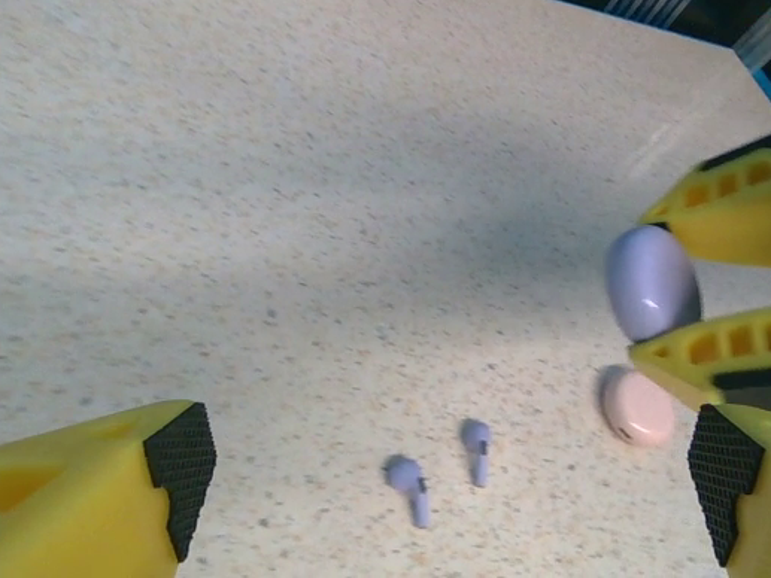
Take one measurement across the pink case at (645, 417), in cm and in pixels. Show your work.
Real size: about 4.8 cm
Opposite edges: (608, 387), (670, 437)
Apparent size = sqrt((670 - 608)^2 + (437 - 387)^2) = 80 px
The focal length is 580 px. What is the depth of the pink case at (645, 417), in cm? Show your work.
Depth = focal length * real size / apparent size = 580 * 4.8 / 80 = 34.8 cm
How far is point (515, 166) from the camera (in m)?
0.48
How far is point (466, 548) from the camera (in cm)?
29.1
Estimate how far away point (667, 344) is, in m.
0.20
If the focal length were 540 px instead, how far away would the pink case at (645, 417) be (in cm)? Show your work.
Depth = focal length * real size / apparent size = 540 * 4.8 / 80 = 32.4 cm
